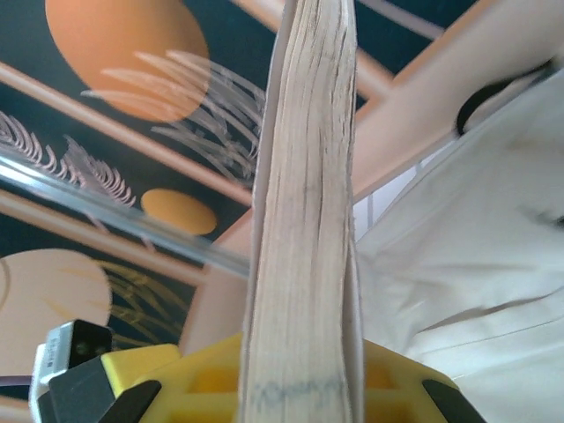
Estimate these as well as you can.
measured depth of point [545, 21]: 15 in
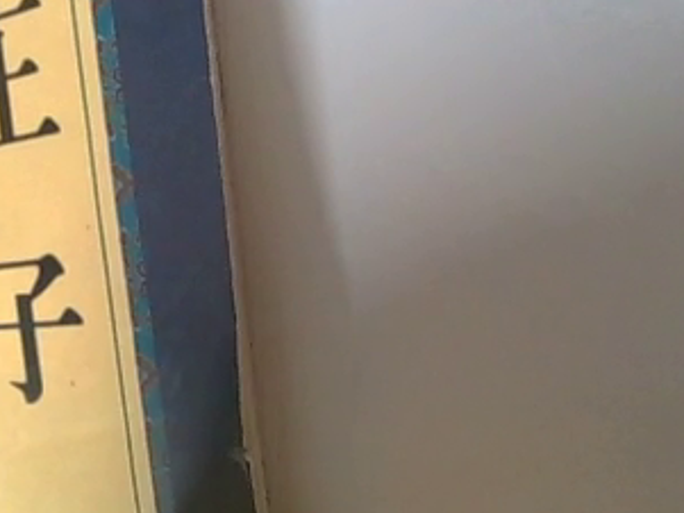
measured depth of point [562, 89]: 3 in
